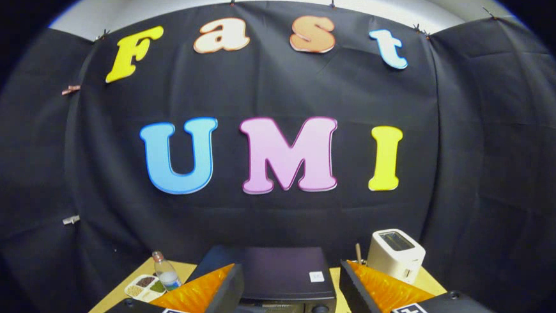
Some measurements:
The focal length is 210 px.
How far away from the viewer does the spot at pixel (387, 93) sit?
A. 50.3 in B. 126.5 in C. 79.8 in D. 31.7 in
D. 31.7 in
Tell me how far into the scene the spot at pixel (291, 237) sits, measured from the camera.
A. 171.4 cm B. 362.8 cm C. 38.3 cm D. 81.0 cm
D. 81.0 cm
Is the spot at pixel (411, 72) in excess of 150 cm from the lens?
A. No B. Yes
A. No
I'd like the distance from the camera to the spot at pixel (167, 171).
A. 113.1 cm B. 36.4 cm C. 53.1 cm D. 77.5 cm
D. 77.5 cm
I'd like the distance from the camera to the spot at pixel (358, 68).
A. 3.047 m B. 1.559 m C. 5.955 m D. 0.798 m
D. 0.798 m
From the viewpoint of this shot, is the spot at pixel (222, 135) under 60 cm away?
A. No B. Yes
A. No
